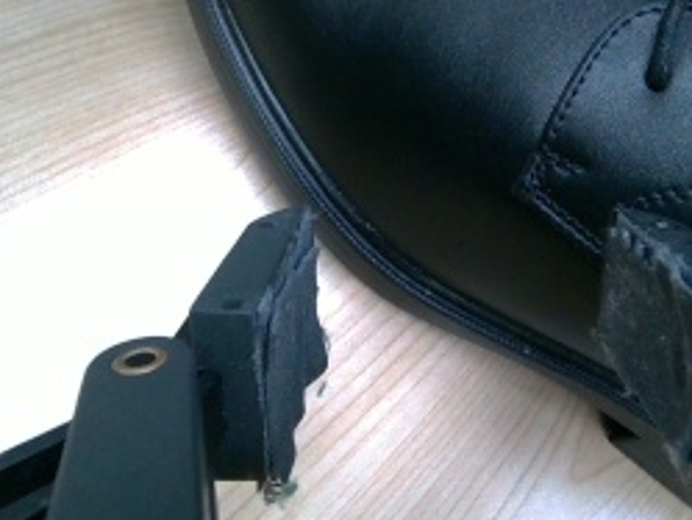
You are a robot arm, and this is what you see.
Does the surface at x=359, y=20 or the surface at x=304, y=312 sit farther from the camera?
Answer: The surface at x=359, y=20.
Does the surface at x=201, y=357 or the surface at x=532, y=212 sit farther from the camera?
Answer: The surface at x=532, y=212.
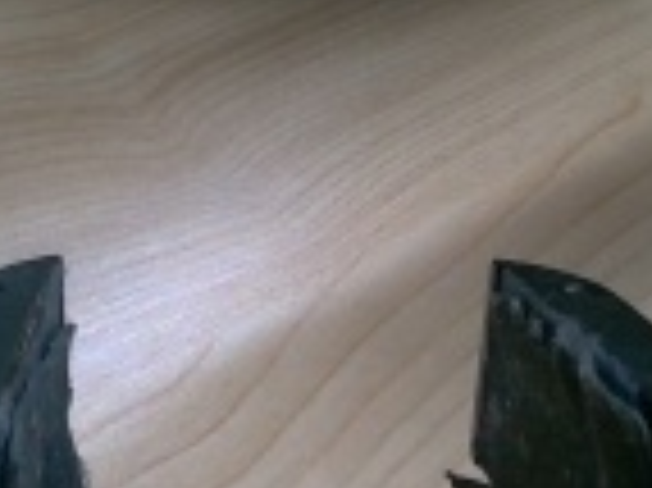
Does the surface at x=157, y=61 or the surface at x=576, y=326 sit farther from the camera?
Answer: The surface at x=157, y=61.
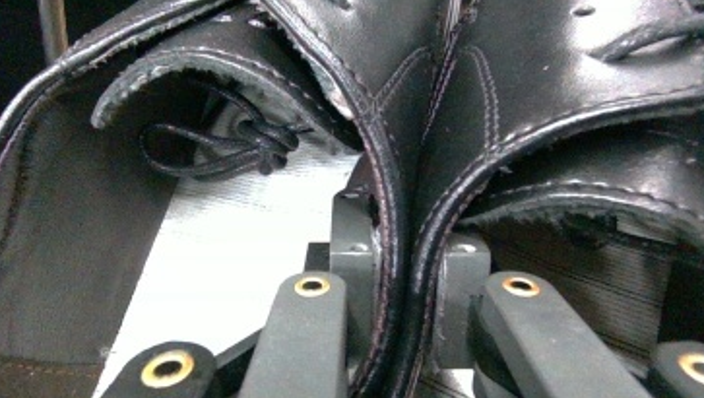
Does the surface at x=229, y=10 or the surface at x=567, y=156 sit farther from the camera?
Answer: The surface at x=229, y=10.
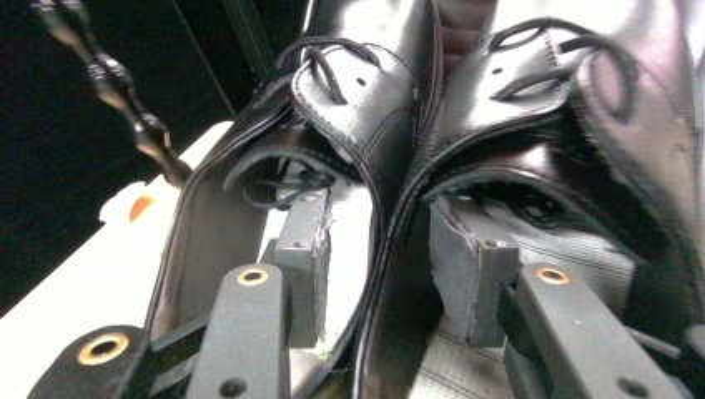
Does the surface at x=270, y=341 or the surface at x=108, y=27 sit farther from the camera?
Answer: The surface at x=108, y=27.
